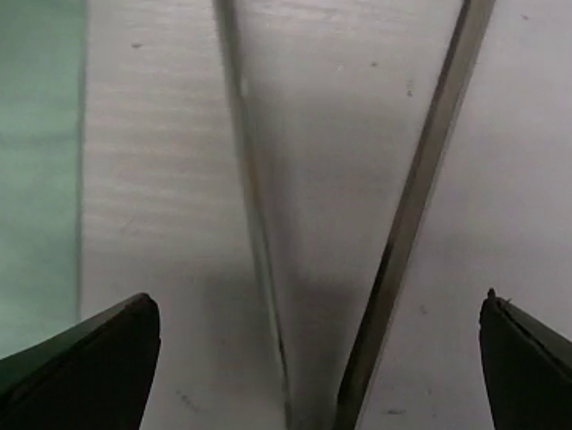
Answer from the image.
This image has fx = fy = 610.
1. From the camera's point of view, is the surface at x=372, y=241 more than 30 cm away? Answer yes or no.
no
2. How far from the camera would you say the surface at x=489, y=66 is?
17.1 cm
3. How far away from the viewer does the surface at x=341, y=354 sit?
19.5 cm
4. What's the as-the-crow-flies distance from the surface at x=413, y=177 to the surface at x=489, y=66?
3.8 cm
